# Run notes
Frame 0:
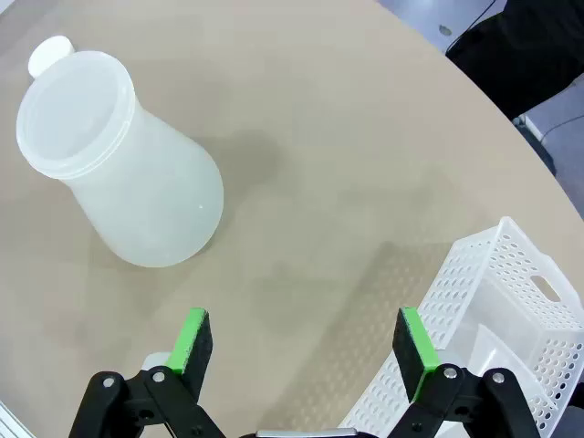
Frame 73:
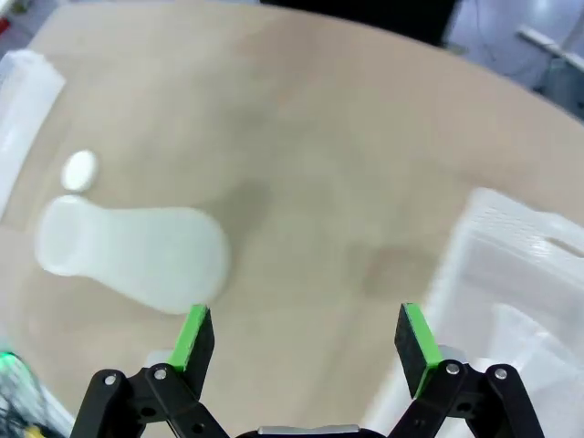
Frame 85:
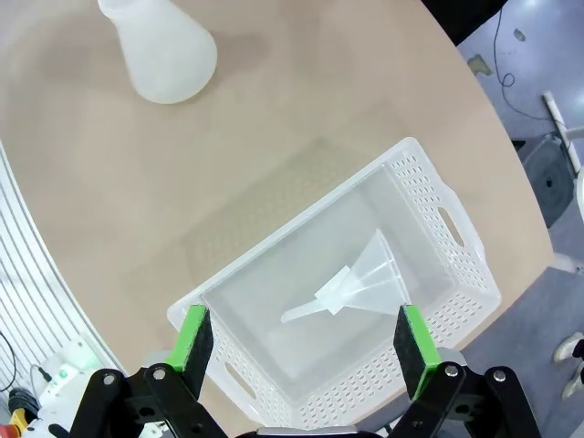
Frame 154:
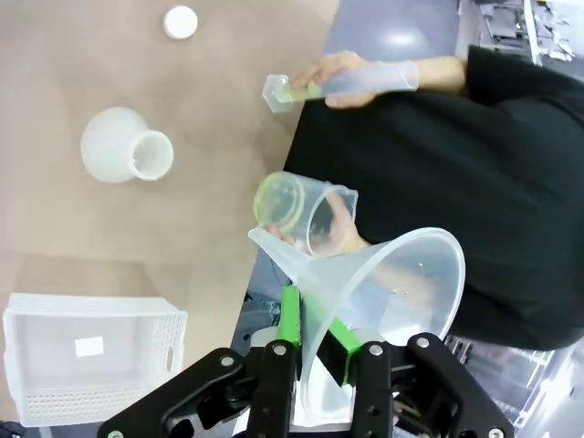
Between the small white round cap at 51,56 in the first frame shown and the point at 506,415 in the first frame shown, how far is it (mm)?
408
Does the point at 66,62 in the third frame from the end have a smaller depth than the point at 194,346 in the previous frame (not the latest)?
no
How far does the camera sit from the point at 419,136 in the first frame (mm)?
302
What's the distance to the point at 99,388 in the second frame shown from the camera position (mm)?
79
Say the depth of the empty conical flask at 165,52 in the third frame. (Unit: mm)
253
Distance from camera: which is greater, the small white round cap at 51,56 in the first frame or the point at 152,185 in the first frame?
small white round cap at 51,56 in the first frame
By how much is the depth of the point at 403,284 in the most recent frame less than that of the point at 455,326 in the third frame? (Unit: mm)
171
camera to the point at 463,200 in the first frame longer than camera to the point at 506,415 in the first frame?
yes
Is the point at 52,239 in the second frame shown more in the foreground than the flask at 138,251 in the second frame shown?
yes
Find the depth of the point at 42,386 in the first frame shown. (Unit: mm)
207
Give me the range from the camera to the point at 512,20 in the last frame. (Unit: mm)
3707
